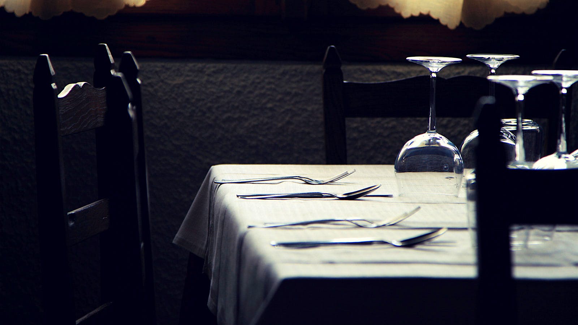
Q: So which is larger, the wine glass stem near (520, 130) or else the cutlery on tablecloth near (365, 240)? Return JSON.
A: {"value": "cutlery on tablecloth"}
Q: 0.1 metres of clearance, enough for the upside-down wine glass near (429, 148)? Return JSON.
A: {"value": true}
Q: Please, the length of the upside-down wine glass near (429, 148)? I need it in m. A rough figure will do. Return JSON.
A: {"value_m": 0.2}
